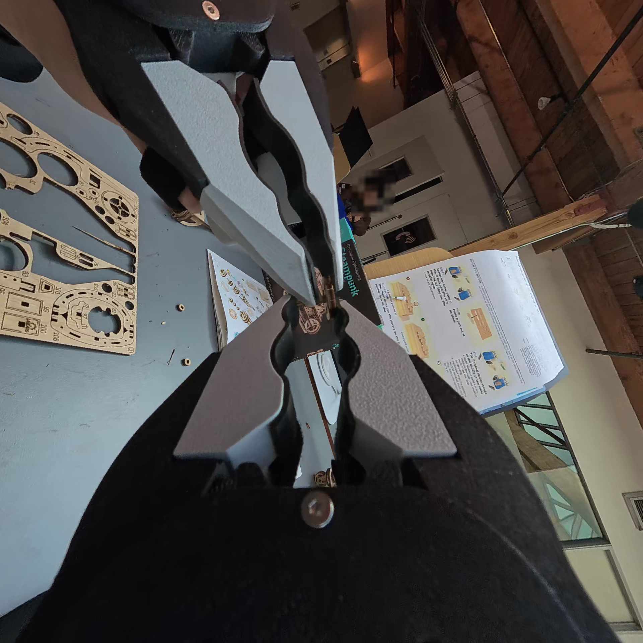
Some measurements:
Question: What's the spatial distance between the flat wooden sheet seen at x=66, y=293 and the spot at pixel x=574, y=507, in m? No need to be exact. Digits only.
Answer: 5.4

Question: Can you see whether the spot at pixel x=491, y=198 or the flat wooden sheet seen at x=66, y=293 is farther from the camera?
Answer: spot at pixel x=491, y=198

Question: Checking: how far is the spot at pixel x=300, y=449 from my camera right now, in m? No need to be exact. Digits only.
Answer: 0.4

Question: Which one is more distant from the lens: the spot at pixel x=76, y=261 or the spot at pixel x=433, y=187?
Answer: spot at pixel x=433, y=187

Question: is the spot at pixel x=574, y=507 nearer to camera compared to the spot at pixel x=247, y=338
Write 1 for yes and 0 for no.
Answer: 0

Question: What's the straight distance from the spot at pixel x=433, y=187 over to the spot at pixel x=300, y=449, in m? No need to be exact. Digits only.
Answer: 5.2

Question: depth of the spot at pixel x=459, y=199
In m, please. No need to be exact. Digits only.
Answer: 4.4

